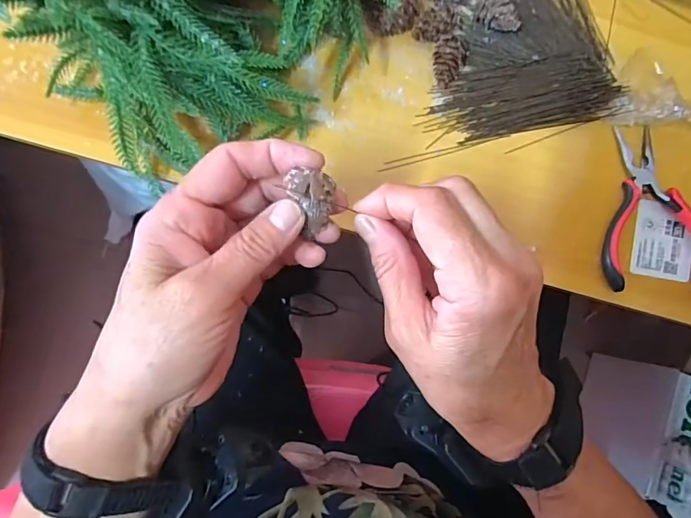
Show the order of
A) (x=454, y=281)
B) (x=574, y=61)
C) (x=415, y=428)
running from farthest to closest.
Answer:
(x=574, y=61)
(x=415, y=428)
(x=454, y=281)

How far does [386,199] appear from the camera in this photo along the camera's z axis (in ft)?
0.648

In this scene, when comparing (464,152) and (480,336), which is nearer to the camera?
(480,336)

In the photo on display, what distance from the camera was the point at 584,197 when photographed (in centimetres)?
33.4

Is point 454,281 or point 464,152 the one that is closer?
point 454,281

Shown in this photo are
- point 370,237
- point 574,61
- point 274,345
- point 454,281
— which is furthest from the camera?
point 274,345

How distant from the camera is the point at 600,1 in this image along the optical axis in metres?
0.348

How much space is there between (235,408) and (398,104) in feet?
0.983

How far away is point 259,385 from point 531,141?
32.9cm

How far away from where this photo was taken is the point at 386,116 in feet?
1.140

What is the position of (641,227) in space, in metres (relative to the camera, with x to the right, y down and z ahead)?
(0.234, -0.025, 0.334)

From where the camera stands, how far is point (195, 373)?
19.4cm

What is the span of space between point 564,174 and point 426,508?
0.268m

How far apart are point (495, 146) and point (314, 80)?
0.146 meters

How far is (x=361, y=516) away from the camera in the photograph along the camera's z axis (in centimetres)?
27.9

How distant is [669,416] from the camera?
0.565 m

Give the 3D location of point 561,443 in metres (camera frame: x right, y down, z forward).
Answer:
(0.102, 0.088, 0.200)

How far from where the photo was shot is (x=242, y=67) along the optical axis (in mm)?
283

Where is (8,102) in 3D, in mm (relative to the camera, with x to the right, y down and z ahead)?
(-243, -113, 364)

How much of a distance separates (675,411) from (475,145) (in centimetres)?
50.6

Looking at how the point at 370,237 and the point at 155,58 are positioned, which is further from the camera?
the point at 155,58

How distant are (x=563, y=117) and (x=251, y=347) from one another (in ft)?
1.128

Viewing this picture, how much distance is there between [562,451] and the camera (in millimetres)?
200
